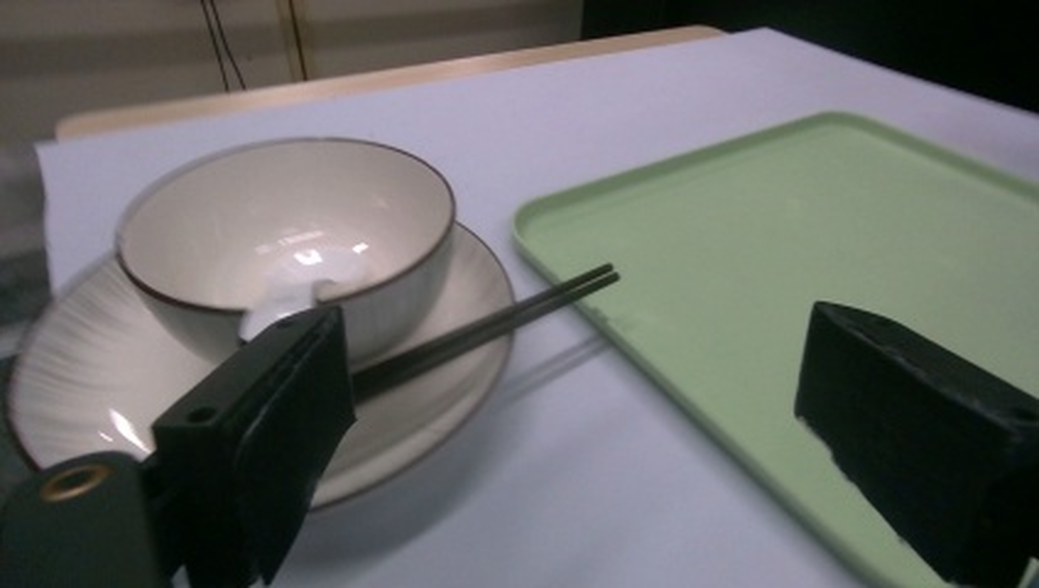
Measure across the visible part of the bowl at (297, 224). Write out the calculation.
Physical span ≈ 11.0 cm
Edge pixels: (116, 244), (449, 255)
Apparent span = √((449 − 116)² + (255 − 244)²) = 333 px
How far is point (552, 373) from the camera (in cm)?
24.0
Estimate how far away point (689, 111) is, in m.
0.47
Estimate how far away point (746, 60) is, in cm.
59.2
